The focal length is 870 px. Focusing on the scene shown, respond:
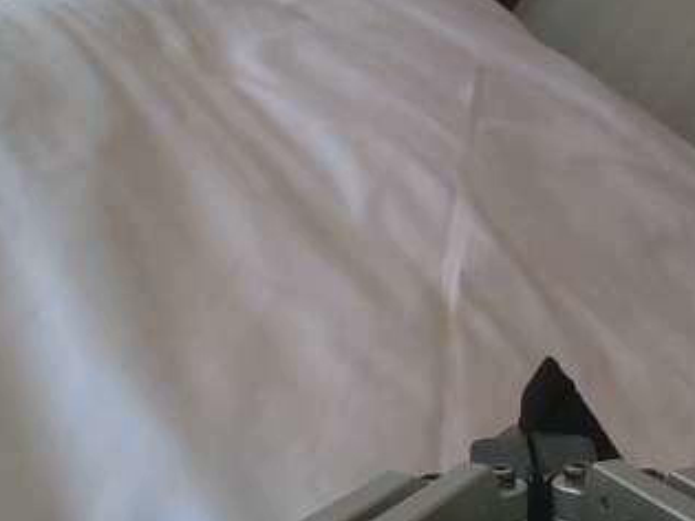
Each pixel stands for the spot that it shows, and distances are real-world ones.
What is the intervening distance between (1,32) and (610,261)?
0.417 m

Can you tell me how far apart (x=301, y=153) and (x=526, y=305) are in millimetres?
163

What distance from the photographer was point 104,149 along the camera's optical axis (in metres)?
0.414

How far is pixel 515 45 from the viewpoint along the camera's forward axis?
1.062 meters

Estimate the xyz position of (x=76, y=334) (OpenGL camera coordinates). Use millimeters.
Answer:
(-89, -25, -305)

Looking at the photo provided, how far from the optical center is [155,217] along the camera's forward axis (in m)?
0.388

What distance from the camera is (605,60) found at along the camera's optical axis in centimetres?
318.7

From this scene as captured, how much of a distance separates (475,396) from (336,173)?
0.197 meters

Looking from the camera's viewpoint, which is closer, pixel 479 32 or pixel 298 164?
pixel 298 164

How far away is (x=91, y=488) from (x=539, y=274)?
0.337 meters

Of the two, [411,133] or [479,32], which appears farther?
[479,32]

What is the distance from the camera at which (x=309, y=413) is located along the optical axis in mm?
316

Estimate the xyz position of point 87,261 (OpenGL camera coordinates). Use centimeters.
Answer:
(-9.5, 0.0, -33.9)

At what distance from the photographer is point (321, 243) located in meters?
0.438

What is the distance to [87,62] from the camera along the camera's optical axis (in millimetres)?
479

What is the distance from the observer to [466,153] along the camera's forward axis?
0.631 m

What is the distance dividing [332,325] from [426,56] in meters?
0.487

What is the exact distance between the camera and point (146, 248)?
365 millimetres

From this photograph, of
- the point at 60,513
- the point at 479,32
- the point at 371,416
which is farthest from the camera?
the point at 479,32

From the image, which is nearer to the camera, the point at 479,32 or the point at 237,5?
the point at 237,5

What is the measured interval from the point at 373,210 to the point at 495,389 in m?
0.151

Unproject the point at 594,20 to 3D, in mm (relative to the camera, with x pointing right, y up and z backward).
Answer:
(918, 893, -3130)

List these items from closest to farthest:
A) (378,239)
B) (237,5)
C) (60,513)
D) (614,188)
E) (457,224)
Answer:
(60,513) → (378,239) → (457,224) → (237,5) → (614,188)
